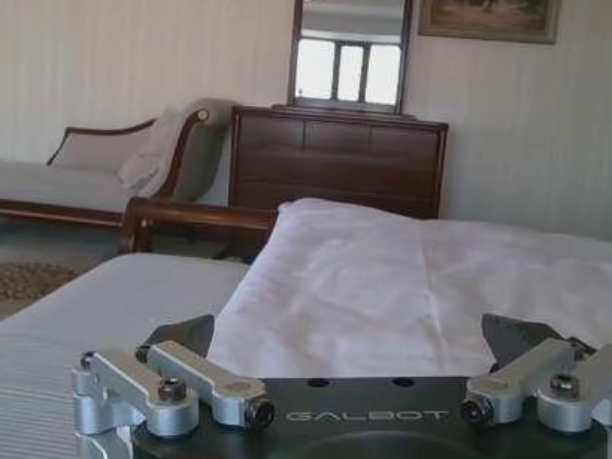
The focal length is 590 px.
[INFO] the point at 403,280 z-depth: 1.0 m.
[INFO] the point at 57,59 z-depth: 3.6 m.
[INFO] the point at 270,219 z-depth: 1.7 m.
